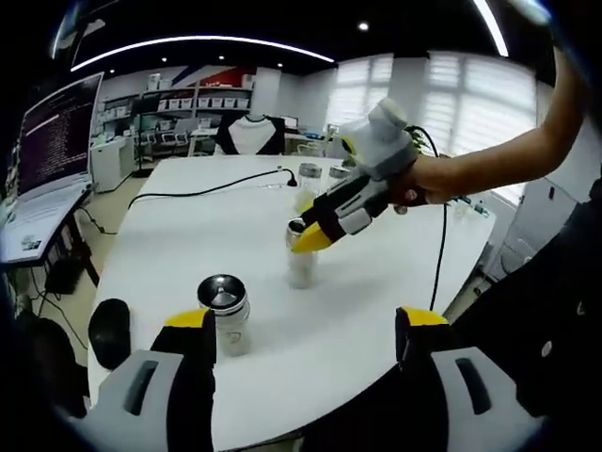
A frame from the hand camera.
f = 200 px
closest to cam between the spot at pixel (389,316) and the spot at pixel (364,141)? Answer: The spot at pixel (364,141)
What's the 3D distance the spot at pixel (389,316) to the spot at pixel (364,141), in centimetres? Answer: Approximately 24.0 cm
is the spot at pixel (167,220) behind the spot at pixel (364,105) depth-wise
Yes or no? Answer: No
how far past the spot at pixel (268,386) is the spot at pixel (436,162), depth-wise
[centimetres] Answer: Approximately 3.3 cm
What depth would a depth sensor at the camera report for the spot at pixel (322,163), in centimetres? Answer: Approximately 122.1 cm
